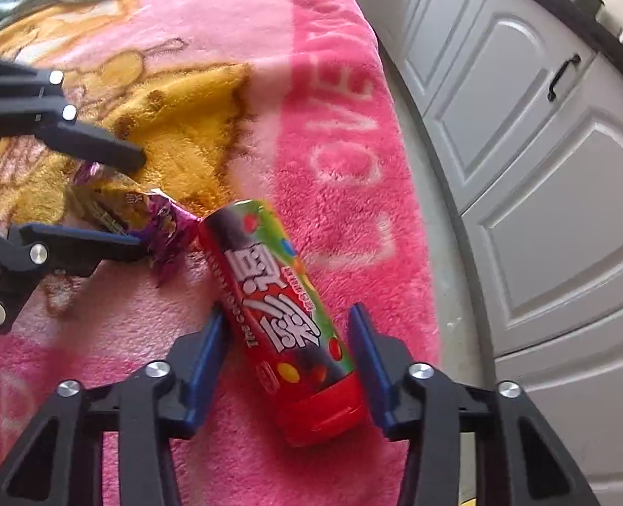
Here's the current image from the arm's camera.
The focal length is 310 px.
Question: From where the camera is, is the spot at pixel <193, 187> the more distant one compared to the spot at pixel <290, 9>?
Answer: Nope.

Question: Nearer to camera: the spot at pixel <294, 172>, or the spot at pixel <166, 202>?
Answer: The spot at pixel <166, 202>.

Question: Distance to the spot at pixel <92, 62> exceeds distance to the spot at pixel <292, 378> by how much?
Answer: Approx. 3.1in.

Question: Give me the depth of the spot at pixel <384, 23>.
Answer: Approx. 45.6in.

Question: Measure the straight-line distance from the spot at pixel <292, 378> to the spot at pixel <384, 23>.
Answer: Approx. 62.8in.

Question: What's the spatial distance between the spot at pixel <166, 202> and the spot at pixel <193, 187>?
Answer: Approx. 1.1in.

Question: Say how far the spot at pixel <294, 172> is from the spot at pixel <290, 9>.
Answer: Approx. 9.2in.

